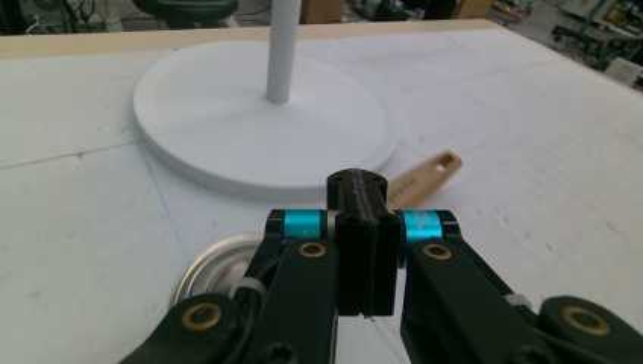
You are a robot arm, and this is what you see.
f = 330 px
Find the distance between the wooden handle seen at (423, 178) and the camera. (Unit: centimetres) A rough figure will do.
approximately 21 cm

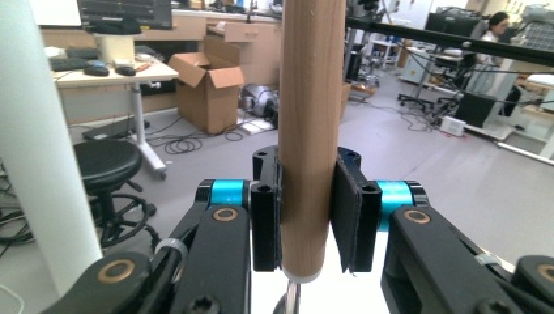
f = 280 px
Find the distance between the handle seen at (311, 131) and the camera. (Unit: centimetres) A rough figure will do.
approximately 9 cm

